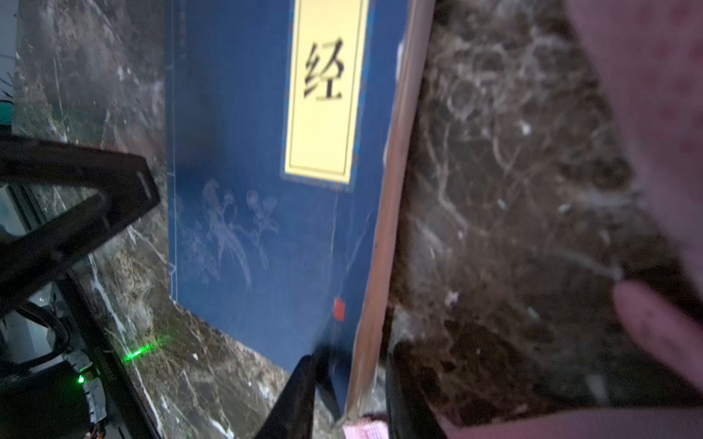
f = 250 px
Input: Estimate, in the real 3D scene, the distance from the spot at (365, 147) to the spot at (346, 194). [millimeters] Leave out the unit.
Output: 14
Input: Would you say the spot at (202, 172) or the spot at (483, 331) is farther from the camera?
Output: spot at (202, 172)
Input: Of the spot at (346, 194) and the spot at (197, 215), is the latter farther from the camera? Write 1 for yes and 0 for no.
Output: 1
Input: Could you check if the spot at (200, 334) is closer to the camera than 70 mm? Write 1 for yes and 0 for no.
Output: 0
